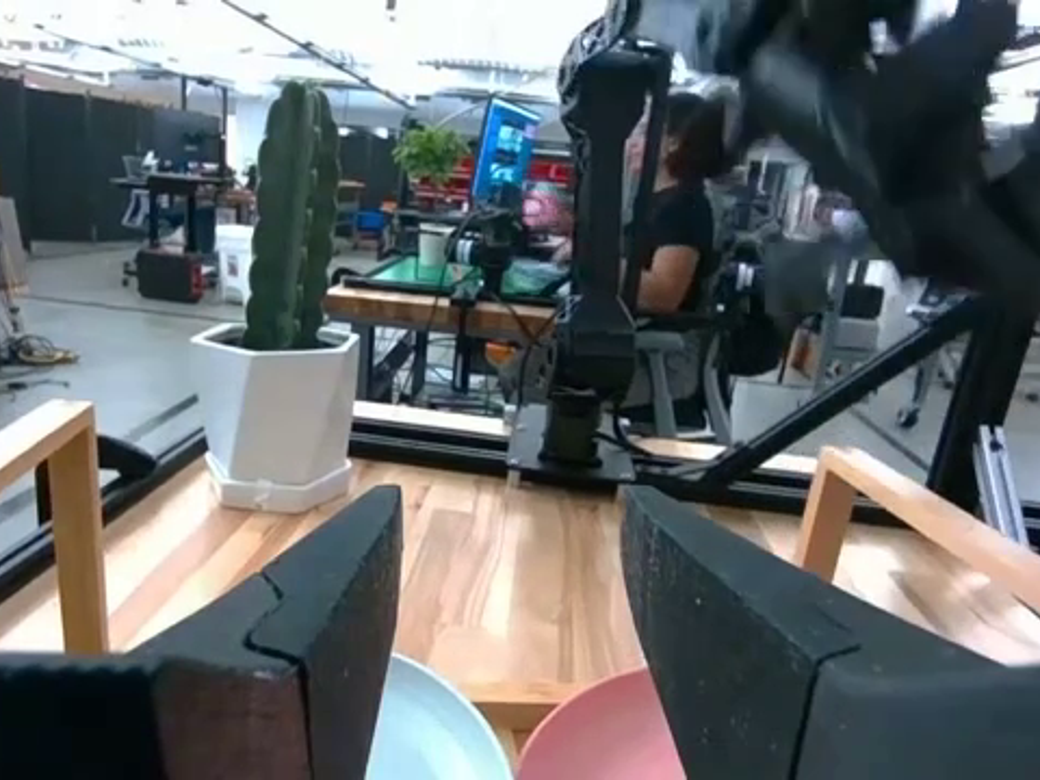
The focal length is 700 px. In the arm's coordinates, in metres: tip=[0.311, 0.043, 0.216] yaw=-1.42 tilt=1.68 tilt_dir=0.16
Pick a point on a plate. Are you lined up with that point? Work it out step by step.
Plate: at (436, 744)
Where the gripper would land if it went straight down: below the picture
Error right in the picture ≈ -0.006 m
Error up in the picture ≈ 0.183 m
Picture right, in the arm's axes = (cos(yaw), sin(yaw)) = (cos(-1.42), sin(-1.42)) = (0.150, -0.989)
Picture up, in the arm's axes = (-sin(yaw), cos(yaw)) = (0.989, 0.150)
Move = error right × picture right + error up × picture up = -0.006 × (0.150, -0.989) + 0.183 × (0.989, 0.150) = (0.180, 0.033) m
Target = tip + move = (0.311, 0.043) + (0.180, 0.033) = (0.491, 0.076) m
Length of the move = √(0.180² + 0.033²) = 0.183 m
Lined up (within 0.02 m)? 0.183 ≥ 0.02, so no
